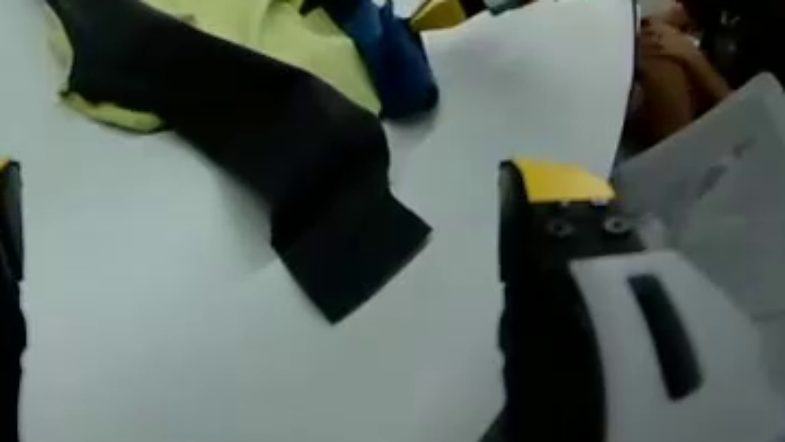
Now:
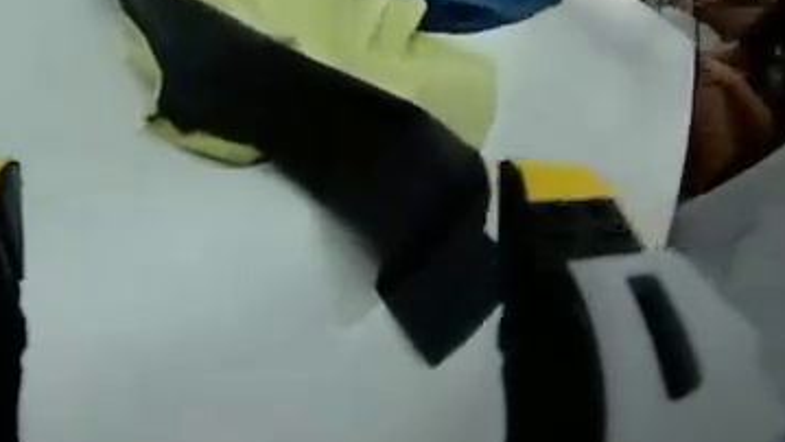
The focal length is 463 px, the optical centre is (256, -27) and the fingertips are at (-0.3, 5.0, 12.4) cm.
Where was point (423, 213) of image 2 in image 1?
[311, 171]
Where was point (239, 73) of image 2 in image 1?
[146, 51]
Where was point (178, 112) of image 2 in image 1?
[90, 88]
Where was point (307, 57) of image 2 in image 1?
[203, 32]
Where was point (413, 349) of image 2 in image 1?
[310, 304]
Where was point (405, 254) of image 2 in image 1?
[295, 212]
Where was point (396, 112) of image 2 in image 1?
[284, 78]
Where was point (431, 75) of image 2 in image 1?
[328, 44]
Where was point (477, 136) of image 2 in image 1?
[369, 98]
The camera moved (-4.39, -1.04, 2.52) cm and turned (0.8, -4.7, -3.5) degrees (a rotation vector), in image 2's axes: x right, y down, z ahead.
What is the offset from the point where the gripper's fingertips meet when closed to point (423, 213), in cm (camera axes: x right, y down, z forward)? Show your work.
Match in image 1: (311, 171)
Lens distortion: too large to triangulate
Depth by eye ~ 20.9 cm
Right of the camera ~ 8.8 cm
Down from the camera ~ 12.6 cm
Offset = (right, down, depth) - fingertips = (8.8, 12.6, 20.9) - (-0.3, 5.0, 12.4) = (9.1, 7.6, 8.5) cm
If I closed now, would that point be between the fingertips? no
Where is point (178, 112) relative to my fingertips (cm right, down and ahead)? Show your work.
Match in image 1: (90, 88)
Lens distortion: too large to triangulate
Depth by eye ~ 26.5 cm
Right of the camera ~ -4.7 cm
Down from the camera ~ 8.3 cm
Offset = (right, down, depth) - fingertips = (-4.7, 8.3, 26.5) - (-0.3, 5.0, 12.4) = (-4.4, 3.3, 14.1) cm
If I closed now, would that point be between the fingertips? no
